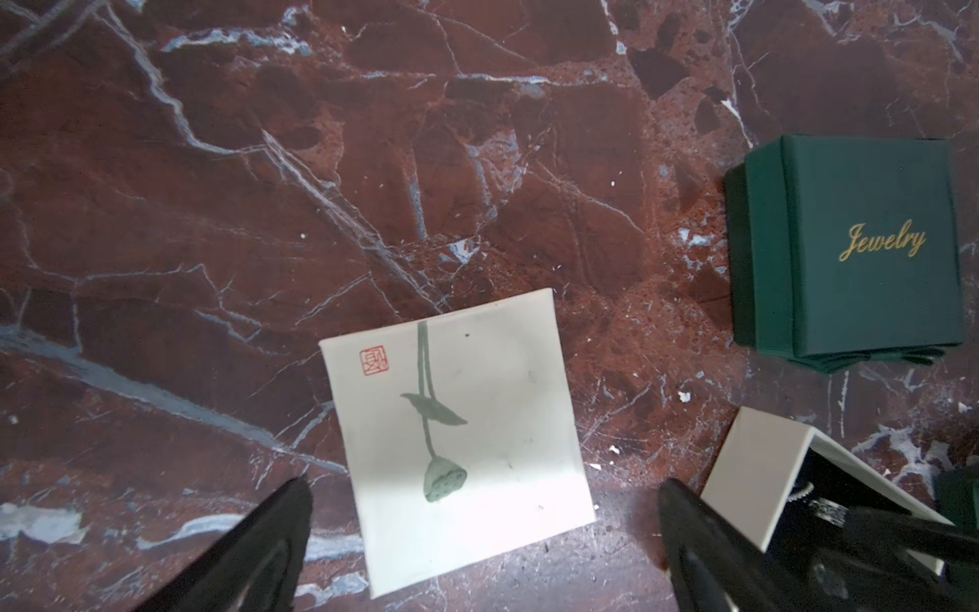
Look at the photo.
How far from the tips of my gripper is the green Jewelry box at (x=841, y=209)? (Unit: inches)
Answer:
7 in
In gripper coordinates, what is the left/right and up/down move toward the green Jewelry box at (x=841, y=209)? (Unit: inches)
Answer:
6 in to the right and 2 in up
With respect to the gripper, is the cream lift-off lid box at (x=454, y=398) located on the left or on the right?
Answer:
left
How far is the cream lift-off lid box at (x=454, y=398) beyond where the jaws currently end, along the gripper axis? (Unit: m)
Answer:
0.04 m
